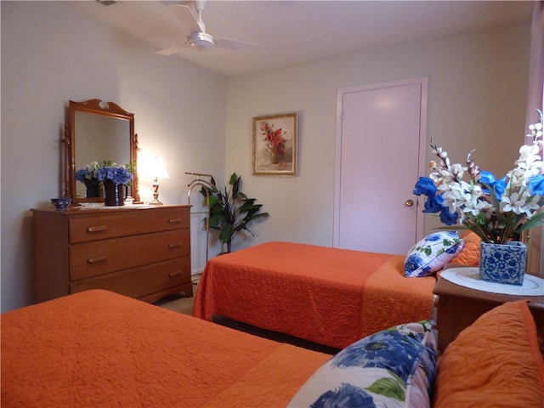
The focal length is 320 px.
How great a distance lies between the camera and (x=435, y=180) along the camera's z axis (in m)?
1.36

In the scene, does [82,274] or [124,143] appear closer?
[82,274]

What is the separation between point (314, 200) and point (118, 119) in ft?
7.60

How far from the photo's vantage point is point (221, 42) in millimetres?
2617

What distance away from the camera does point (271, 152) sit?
4199mm

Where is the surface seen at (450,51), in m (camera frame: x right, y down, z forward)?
(1.77, -1.51, 3.18)

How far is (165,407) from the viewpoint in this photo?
30.3 inches

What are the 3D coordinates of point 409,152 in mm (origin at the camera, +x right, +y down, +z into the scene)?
(1442, -540, 3371)

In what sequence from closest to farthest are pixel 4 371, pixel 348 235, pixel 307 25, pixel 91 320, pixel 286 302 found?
pixel 4 371, pixel 91 320, pixel 286 302, pixel 307 25, pixel 348 235

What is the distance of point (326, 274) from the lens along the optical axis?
2.15 m

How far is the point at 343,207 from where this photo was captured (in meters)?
3.75

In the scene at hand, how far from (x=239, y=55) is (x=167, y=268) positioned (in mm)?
2491

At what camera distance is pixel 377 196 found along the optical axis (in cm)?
355

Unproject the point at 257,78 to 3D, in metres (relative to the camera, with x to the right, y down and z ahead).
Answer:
(-0.19, -1.66, 4.26)

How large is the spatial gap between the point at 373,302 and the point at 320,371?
1266 mm

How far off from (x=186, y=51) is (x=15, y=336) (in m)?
3.33

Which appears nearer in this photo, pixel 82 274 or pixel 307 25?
pixel 82 274

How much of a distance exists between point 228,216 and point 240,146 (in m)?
0.99

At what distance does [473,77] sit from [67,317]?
369 cm

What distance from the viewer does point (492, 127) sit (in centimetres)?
303

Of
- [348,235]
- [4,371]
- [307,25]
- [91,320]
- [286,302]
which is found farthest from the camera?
[348,235]

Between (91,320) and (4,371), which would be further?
(91,320)

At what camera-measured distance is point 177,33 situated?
321 cm
